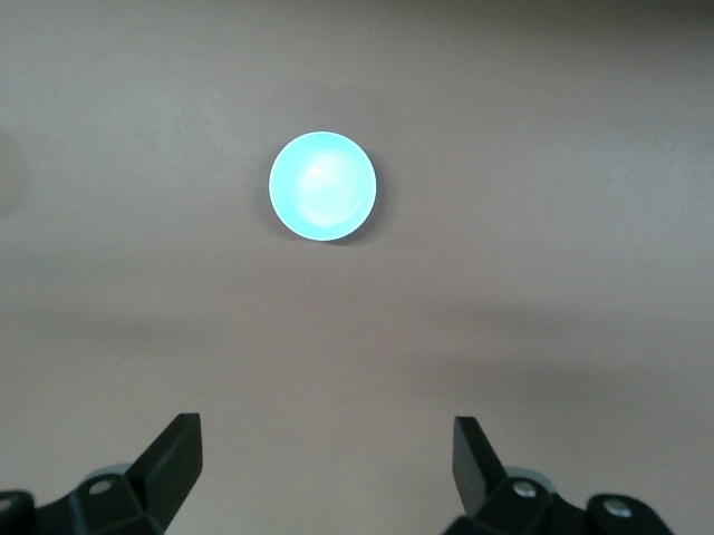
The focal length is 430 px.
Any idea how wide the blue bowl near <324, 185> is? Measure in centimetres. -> My estimate is 12.5 centimetres.
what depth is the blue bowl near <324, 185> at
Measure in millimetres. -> 518 millimetres, roughly.
